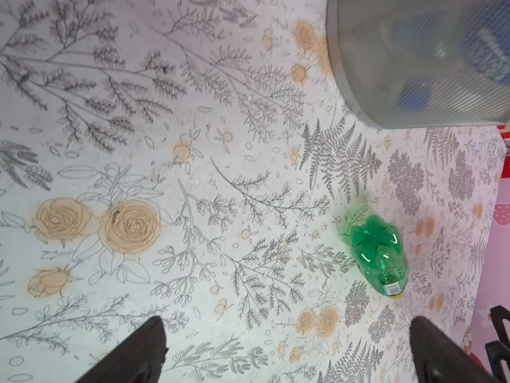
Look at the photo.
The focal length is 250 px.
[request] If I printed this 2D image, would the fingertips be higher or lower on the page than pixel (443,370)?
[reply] higher
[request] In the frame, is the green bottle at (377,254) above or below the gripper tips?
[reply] above
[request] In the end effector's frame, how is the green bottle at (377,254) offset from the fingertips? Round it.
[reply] right by 0.10 metres, down by 0.11 metres and forward by 0.16 metres
